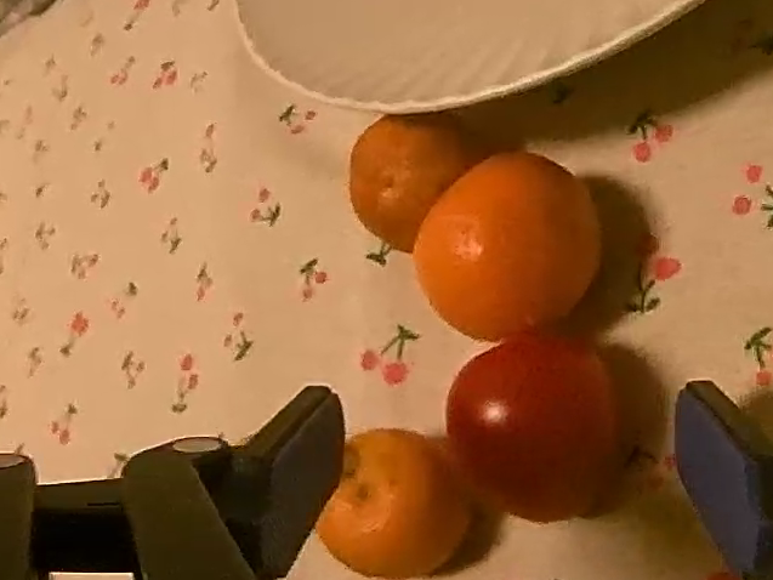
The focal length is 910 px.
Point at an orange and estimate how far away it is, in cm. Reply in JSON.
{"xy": [391, 505], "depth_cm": 18.0}
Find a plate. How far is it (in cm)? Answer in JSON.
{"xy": [387, 26], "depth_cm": 24.5}
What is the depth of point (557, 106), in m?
0.23
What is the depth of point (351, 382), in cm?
22.9
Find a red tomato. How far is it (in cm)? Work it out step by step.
Pixel: (535, 420)
Endpoints: (509, 338), (566, 520)
Size in the image = sqrt((566 - 509)^2 + (520 - 338)^2) = 191 px
True size ≈ 3.8 cm
Distance from the camera = focal length * true size / size in the image = 910 * 3.8 / 191 = 18.1 cm
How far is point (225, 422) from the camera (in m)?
0.25
